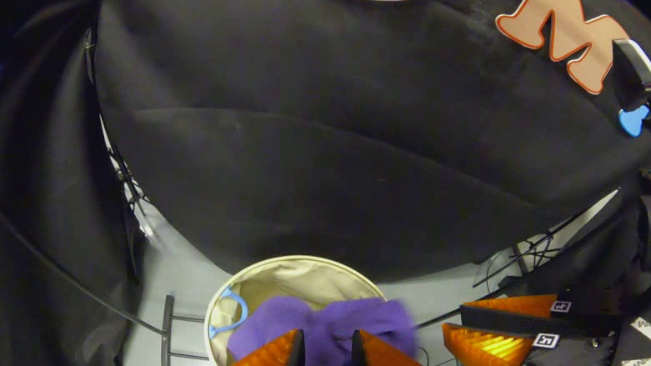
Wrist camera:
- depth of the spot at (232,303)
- ~0.423 metres
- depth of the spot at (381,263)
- ~0.755 metres
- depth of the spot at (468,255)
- ~0.707 metres
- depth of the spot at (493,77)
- ~0.355 metres
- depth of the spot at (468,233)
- ~0.635 metres
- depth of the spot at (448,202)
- ~0.566 metres
